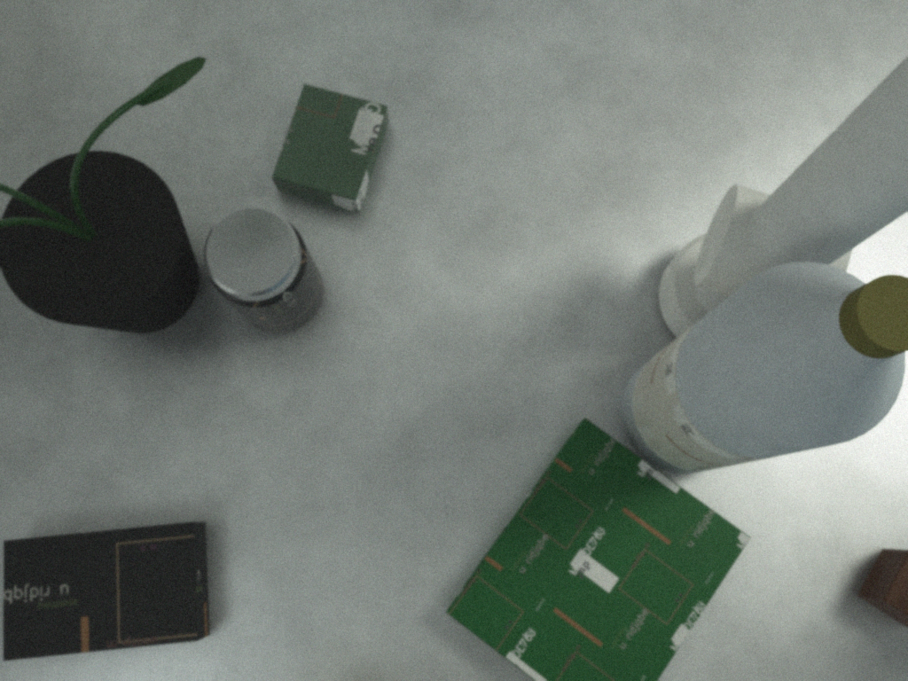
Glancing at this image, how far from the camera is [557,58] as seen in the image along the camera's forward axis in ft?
2.28

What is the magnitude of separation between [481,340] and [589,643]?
22.3cm

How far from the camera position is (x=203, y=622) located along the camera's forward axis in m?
0.59

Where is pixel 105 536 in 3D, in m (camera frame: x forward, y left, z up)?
(0.584, 0.233, -0.131)

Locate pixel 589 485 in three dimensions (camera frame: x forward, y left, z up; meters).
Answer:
(0.599, -0.093, -0.099)

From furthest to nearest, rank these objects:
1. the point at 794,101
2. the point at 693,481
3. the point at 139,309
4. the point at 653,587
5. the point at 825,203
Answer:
the point at 794,101 > the point at 693,481 > the point at 653,587 > the point at 139,309 > the point at 825,203

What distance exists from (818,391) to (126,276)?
40.5 centimetres

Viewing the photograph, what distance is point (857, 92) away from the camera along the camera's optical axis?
2.263 feet

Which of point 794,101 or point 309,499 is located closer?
point 309,499

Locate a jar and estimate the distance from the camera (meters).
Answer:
(263, 270), 0.547 meters

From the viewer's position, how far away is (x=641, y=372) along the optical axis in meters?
0.59

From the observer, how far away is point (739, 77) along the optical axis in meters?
0.69

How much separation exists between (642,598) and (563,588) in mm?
53

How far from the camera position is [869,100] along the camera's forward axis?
36.9 cm

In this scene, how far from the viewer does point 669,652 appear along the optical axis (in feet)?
1.89

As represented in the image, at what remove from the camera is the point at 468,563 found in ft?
2.01

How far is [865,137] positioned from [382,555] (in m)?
0.41

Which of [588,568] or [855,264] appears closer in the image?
[588,568]
